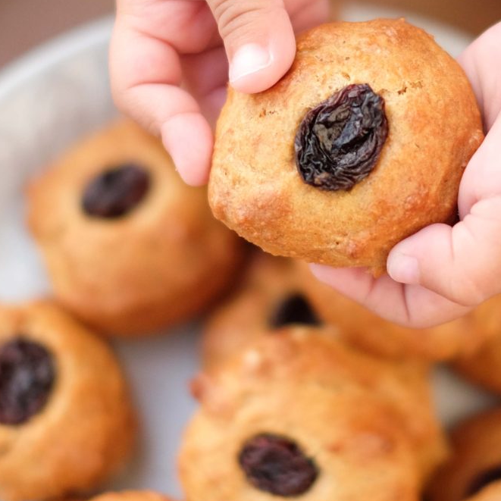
(1) Report the depth value at point x=347, y=370.
Solution: Measured from the camera, point x=347, y=370 is 31.2 centimeters away.
(2) Distance from camera to the muffin held in hands seen at x=346, y=146: does it exceed 30 centimeters?
Solution: no
(3) Measure how far the muffin held in hands seen at x=346, y=146 and the dark purple raisin seen at x=341, y=139 are from each other.
Solution: A string stretched from the muffin held in hands seen at x=346, y=146 to the dark purple raisin seen at x=341, y=139 would measure 0.2 centimeters.
(4) Can you tell how far the dark purple raisin seen at x=341, y=139 is from the camera?
Solution: The dark purple raisin seen at x=341, y=139 lies at roughly 24.5 centimeters from the camera.
(5) Tell me how far into the scene point x=419, y=145 sits, measured from the camera.
Solution: The depth of point x=419, y=145 is 24.7 centimeters.
(6) Depth estimate for point x=456, y=201, please.
Solution: The depth of point x=456, y=201 is 25.7 centimeters.
(7) Please report the distance between the lens and point x=444, y=274.
Solution: The scene depth at point x=444, y=274 is 25.0 centimeters.
